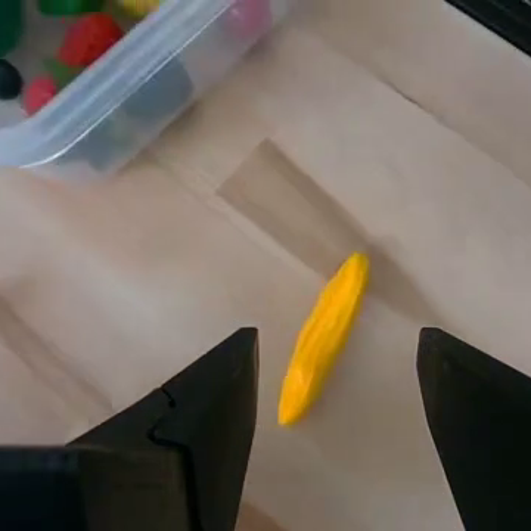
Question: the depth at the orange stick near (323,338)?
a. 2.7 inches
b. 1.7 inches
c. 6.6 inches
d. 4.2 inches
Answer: c.

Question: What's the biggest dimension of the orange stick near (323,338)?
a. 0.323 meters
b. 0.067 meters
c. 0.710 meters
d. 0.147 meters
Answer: b.

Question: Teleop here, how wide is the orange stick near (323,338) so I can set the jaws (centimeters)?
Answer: 1.6 centimeters

